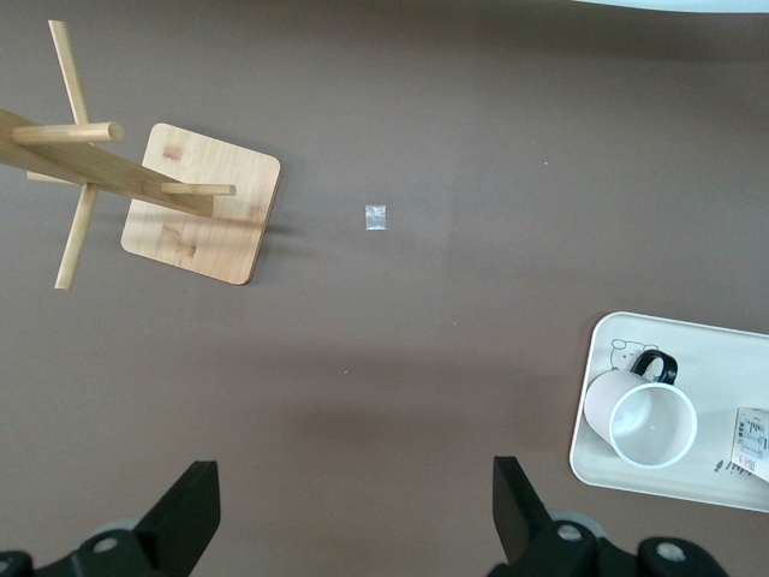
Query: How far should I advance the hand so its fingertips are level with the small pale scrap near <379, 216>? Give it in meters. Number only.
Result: 0.414
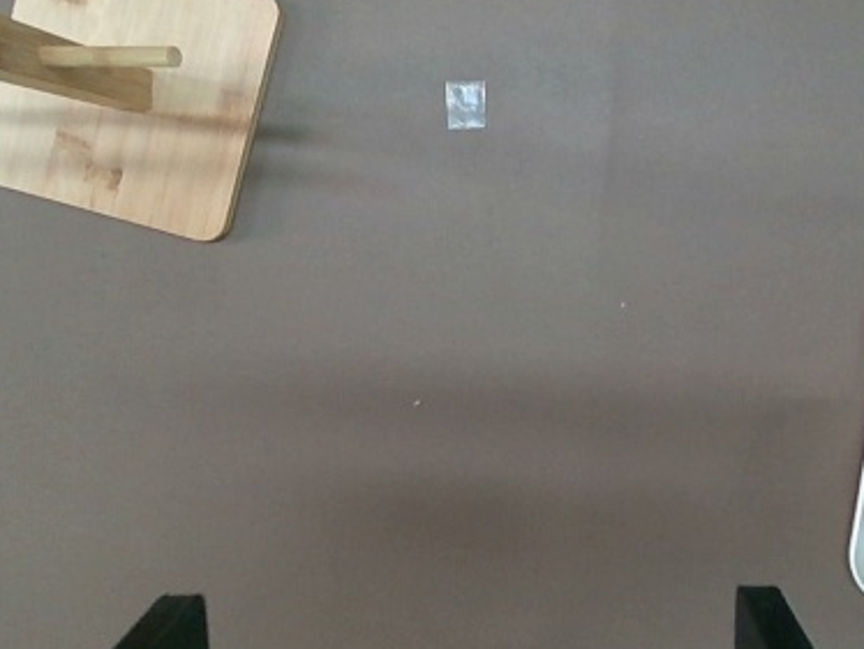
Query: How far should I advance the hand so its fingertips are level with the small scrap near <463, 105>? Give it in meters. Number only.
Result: 0.415
